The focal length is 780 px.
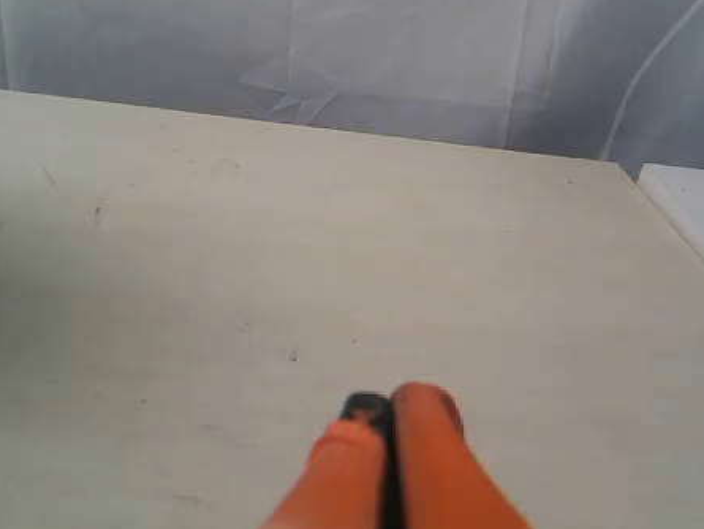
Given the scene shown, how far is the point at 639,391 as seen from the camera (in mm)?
442

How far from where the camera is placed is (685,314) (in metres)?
0.52

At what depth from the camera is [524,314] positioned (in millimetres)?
489

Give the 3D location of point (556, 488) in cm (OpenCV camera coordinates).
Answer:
(9.7, 10.7, 37.2)

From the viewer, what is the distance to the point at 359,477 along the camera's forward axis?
9.0 centimetres

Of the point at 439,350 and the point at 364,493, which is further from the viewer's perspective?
the point at 439,350

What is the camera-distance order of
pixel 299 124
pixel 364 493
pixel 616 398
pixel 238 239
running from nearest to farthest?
pixel 364 493 < pixel 616 398 < pixel 238 239 < pixel 299 124

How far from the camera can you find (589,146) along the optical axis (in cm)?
76.9

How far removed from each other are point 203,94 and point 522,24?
0.974ft

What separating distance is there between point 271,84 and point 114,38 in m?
0.14

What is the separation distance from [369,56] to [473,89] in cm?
10.5

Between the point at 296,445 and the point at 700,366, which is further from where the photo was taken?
the point at 700,366

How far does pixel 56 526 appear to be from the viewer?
0.32 m

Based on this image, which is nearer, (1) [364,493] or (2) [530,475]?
(1) [364,493]

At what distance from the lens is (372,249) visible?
524 mm

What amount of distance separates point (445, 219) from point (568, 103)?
0.820ft

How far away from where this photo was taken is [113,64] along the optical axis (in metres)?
0.69

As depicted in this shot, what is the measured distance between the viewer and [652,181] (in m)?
0.69

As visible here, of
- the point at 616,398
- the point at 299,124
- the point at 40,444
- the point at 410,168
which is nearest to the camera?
the point at 40,444

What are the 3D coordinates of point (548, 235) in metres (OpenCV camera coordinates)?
(0.148, -0.022, 0.582)

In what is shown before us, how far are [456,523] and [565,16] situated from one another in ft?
2.26

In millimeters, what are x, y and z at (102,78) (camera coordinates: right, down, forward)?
(-219, -164, 699)

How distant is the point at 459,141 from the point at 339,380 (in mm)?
406
